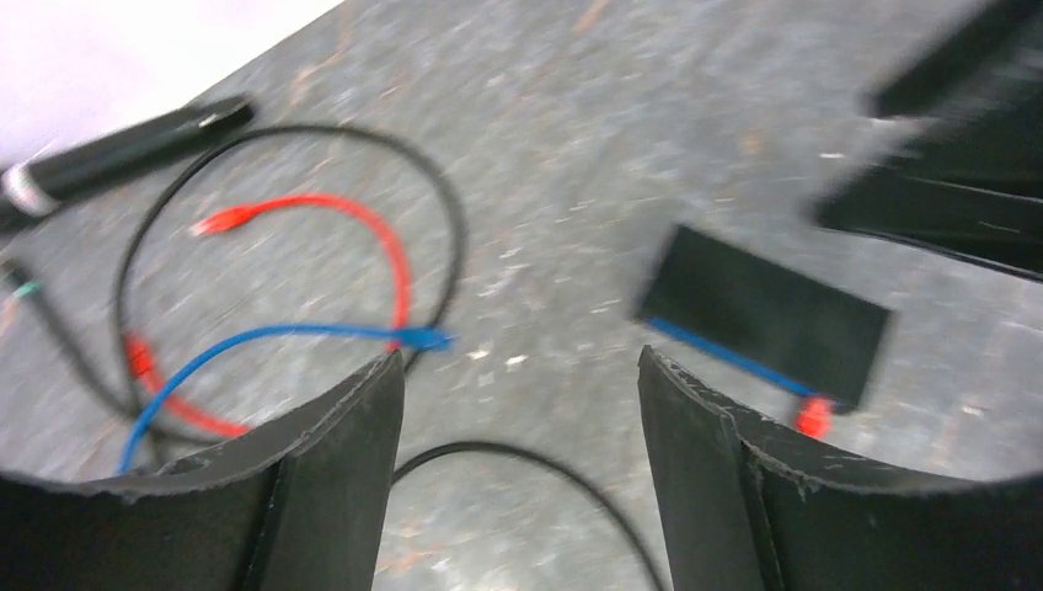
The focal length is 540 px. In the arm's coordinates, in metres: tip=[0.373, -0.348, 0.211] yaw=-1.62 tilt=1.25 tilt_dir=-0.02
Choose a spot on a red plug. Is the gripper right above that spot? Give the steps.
Red plug: pixel (229, 218)
Going straight down, the gripper lands at: (557, 441)
Offset right in the picture: about -0.240 m
Offset up in the picture: about 0.163 m
Picture right, in the arm's axes = (cos(yaw), sin(yaw)) = (cos(-1.62), sin(-1.62)) = (-0.049, -0.999)
Picture up, in the arm's axes = (-sin(yaw), cos(yaw)) = (0.999, -0.049)
Move = offset right * picture right + offset up * picture up = -0.240 * (-0.049, -0.999) + 0.163 * (0.999, -0.049) = (0.175, 0.232) m
Target = tip + move = (0.373, -0.348) + (0.175, 0.232) = (0.548, -0.116) m
Length of the move = sqrt(0.175^2 + 0.232^2) = 0.291 m
Lined up (within 0.02 m)? 0.291 >= 0.02, so no
